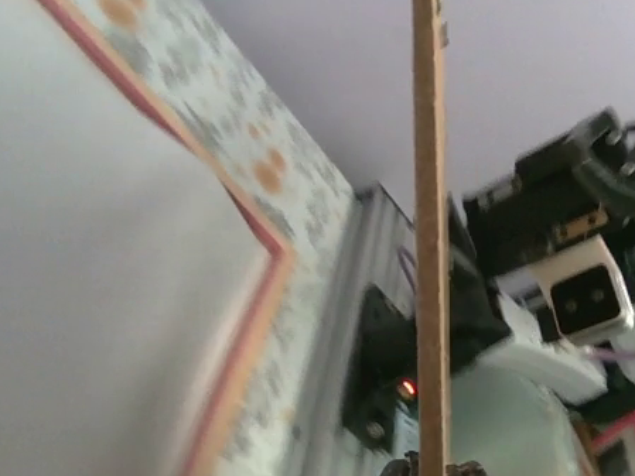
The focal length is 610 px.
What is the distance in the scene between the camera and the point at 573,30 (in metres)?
0.698

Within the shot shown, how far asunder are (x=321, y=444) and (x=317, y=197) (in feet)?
0.988

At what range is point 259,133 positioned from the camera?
2.220 feet

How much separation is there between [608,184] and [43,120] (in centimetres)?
37.0

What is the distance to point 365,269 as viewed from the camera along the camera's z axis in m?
0.714

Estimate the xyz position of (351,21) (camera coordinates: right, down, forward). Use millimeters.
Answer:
(43, -257, 747)

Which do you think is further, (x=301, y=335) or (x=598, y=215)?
(x=301, y=335)

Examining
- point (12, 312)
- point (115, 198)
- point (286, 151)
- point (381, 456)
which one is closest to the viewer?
point (12, 312)

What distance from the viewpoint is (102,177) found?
0.465 meters

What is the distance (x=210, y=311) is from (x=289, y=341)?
3.56 inches

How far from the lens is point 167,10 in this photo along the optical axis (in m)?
0.649

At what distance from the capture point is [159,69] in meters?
0.588

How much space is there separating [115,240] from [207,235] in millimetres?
89

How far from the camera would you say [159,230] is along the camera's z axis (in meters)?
0.482

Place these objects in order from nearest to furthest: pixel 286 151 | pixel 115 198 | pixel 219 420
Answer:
pixel 219 420, pixel 115 198, pixel 286 151

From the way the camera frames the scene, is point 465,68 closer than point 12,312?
No

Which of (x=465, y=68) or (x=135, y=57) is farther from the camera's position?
(x=465, y=68)

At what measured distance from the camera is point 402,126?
0.813 m

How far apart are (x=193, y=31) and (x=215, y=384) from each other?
390 millimetres

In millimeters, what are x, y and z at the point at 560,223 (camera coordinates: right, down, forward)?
(157, -10, 377)

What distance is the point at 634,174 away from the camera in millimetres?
339

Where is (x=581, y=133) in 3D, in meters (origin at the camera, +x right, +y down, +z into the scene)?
(0.149, -0.060, 0.330)

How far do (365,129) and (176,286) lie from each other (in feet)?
1.417
